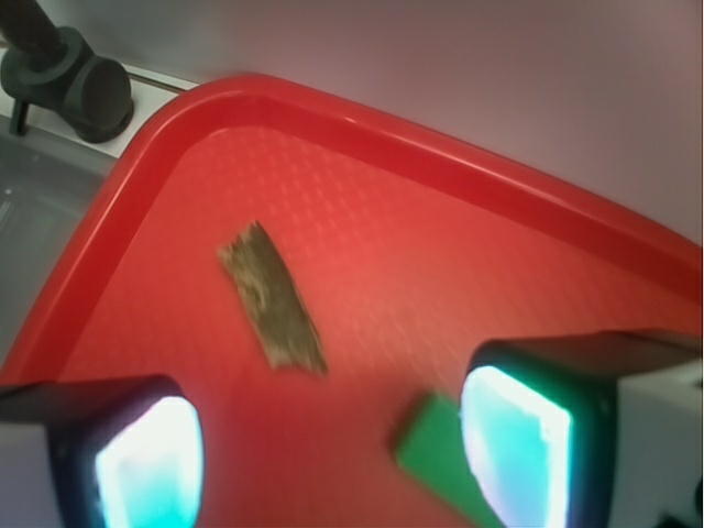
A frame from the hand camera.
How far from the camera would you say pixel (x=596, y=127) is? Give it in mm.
125
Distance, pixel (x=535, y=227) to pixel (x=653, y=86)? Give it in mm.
67
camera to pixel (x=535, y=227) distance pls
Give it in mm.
155
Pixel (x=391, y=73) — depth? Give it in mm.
144
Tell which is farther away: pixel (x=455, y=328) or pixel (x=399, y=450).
pixel (x=455, y=328)
